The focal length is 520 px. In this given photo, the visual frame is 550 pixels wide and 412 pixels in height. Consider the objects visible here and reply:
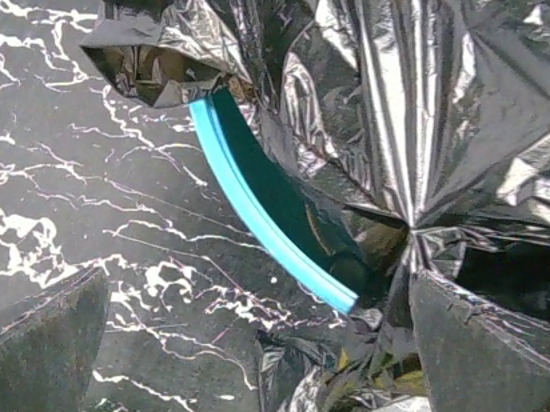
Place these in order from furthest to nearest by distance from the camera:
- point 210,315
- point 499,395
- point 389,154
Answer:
point 210,315 > point 389,154 > point 499,395

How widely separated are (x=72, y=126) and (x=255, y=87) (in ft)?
1.209

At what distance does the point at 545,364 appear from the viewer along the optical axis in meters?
0.081

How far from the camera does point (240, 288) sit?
0.439 m

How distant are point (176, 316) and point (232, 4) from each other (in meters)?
0.325

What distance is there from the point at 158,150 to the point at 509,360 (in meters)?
0.415

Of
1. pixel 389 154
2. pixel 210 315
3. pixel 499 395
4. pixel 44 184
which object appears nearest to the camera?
pixel 499 395

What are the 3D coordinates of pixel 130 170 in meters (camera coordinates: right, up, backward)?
(-0.131, 0.033, -0.468)

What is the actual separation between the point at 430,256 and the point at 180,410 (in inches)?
12.88

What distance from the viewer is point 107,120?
18.92 inches

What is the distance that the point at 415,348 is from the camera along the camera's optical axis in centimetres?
16.0

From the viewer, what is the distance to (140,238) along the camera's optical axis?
1.489ft

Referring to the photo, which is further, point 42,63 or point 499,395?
point 42,63

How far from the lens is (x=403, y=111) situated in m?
0.155

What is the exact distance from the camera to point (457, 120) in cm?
15.5

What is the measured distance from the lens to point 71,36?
0.502m

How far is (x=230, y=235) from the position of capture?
45.0 centimetres

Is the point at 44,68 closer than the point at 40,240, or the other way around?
the point at 40,240

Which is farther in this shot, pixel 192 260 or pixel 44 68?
pixel 44 68

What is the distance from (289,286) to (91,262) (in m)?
0.174

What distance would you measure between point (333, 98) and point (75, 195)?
0.366 meters

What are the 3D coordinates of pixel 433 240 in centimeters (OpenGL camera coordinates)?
(4.7, -1.0, -15.7)

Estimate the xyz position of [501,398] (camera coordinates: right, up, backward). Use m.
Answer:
(0.041, -0.035, -0.093)
